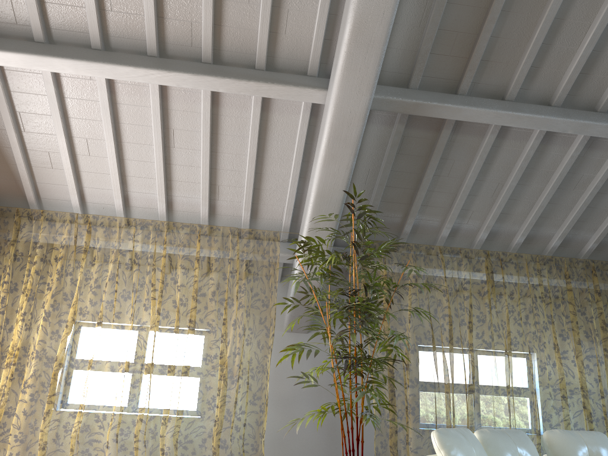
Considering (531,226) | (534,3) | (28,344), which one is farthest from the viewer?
(28,344)

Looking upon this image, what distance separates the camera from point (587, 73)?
441 centimetres

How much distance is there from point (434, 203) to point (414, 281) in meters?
6.02

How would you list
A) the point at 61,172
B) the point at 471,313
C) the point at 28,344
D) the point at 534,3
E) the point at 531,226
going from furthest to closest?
the point at 471,313
the point at 28,344
the point at 531,226
the point at 61,172
the point at 534,3

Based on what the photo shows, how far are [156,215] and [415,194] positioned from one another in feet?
8.81

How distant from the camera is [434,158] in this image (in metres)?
4.95

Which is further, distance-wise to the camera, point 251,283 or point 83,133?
point 251,283

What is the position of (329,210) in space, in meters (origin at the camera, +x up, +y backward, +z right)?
(0.16, -4.70, 0.23)

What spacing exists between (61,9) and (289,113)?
194 centimetres

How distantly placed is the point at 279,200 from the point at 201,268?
793 centimetres

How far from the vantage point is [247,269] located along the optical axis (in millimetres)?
12152

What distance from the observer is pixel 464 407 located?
9.82 meters

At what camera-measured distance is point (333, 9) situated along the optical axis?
399 cm

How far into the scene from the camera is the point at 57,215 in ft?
44.8

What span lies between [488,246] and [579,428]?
575 cm

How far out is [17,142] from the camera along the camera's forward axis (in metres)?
4.75

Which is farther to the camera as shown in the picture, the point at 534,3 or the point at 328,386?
the point at 328,386

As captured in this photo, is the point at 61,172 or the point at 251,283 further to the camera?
the point at 251,283

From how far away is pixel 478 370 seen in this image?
403 inches

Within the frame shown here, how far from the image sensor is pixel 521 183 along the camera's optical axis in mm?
5266

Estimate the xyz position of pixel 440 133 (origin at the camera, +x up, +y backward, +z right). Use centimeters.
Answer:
(85, -476, 124)

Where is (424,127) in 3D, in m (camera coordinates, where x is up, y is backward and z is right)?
(0.91, -4.77, 1.09)

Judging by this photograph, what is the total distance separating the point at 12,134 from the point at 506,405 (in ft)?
30.2
